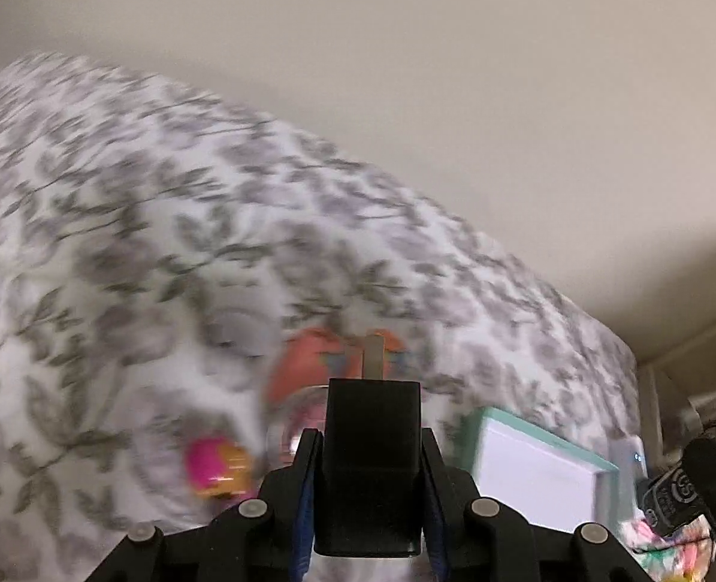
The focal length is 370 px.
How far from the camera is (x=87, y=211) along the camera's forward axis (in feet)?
0.88

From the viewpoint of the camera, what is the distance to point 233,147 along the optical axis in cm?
37.9

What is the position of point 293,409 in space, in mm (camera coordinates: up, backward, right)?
(-78, -235, -43)

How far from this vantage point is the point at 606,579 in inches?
1.59

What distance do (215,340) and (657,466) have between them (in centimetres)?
64.9

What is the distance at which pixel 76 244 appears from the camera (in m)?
0.25

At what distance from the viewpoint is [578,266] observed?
47.4 cm

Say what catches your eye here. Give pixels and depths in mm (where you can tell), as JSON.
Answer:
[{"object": "black plug adapter", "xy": [369, 461], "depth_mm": 89}, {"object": "clear round container", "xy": [284, 422]}, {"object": "floral bedcover", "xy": [66, 305], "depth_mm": 219}, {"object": "teal-edged white box", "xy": [533, 467], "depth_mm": 303}]

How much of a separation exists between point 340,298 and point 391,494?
241 mm

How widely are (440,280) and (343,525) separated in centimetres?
32.4

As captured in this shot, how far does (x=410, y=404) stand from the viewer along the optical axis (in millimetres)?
98

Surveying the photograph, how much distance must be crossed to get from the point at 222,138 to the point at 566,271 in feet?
1.62

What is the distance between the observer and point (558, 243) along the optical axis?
1.515 ft

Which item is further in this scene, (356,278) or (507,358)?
(507,358)

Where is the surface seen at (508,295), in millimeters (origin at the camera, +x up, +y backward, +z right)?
(-1, -427, 185)

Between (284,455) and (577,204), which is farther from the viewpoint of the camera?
(577,204)

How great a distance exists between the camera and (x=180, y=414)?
21.8 centimetres

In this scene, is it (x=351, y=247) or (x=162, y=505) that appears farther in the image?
(x=351, y=247)
